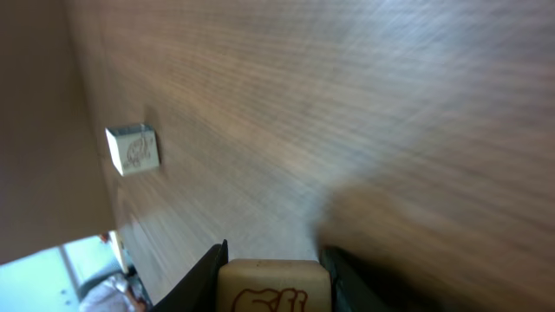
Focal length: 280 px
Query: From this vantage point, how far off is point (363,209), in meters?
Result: Approximately 0.081 m
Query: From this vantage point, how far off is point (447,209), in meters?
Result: Approximately 0.063 m
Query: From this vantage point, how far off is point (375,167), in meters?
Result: Approximately 0.075 m
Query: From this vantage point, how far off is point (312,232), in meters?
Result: Approximately 0.101 m
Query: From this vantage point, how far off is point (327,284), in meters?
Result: Approximately 0.072 m
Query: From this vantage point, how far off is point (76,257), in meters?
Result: Approximately 1.999 m
